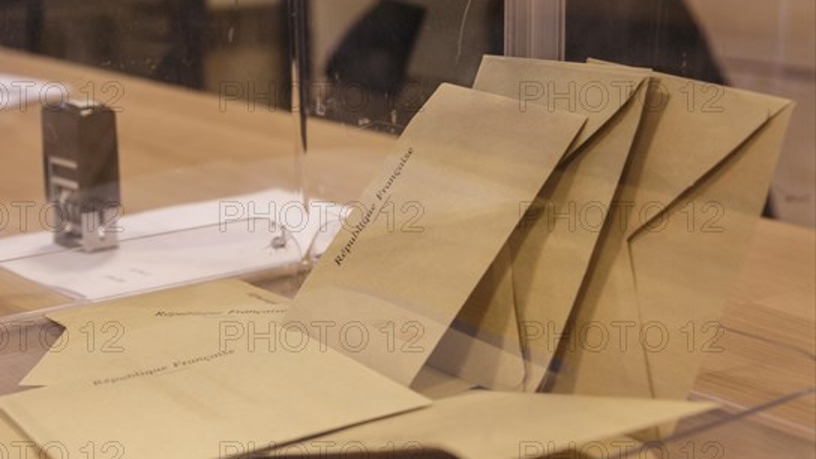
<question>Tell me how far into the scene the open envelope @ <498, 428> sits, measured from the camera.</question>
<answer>The open envelope @ <498, 428> is at a depth of 62.7 cm.</answer>
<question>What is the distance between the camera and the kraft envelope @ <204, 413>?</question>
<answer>The distance from the camera to the kraft envelope @ <204, 413> is 68.1 cm.</answer>
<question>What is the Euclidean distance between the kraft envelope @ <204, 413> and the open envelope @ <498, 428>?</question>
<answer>The estimated distance from the open envelope @ <498, 428> to the kraft envelope @ <204, 413> is 10.9 cm.</answer>
